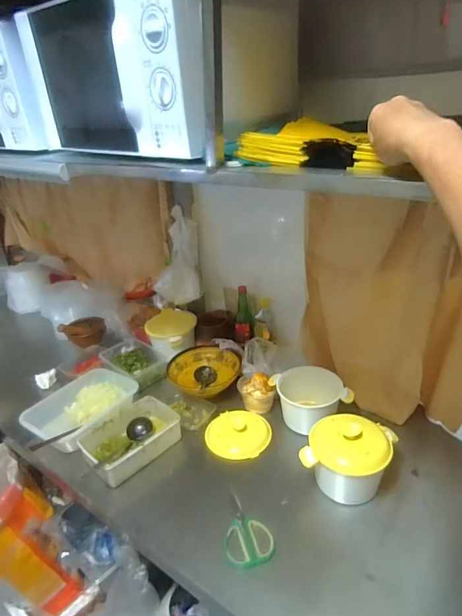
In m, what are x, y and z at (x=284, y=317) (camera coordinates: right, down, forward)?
(0.196, 0.037, 1.448)

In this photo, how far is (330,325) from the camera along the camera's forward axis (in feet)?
3.969

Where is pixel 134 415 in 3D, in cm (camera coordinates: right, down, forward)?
(-27.7, 31.2, 116.2)

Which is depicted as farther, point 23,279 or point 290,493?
point 23,279

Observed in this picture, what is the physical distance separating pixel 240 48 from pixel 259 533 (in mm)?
959

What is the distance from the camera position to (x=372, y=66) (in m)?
1.214

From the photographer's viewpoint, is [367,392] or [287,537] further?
[367,392]

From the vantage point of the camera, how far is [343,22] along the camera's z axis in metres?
1.164

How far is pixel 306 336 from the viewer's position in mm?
1274

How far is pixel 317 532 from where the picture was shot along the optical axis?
85.2 centimetres

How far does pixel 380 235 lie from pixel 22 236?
6.673 ft

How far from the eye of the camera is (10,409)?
5.881ft

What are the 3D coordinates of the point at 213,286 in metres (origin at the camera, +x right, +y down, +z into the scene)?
(-0.065, -0.081, 1.579)

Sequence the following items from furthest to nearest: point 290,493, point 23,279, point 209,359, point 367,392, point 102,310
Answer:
point 23,279 > point 102,310 > point 209,359 > point 367,392 > point 290,493

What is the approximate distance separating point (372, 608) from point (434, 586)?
13.5 cm

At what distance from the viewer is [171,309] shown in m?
1.547

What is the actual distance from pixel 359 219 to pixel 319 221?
109 mm

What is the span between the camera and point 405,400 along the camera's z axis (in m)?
1.116

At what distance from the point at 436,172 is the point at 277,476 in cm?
84.6

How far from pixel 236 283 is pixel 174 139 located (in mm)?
869

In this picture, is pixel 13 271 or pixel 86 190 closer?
pixel 86 190

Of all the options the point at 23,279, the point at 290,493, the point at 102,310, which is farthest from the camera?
the point at 23,279

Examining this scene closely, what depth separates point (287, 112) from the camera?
82.0 cm
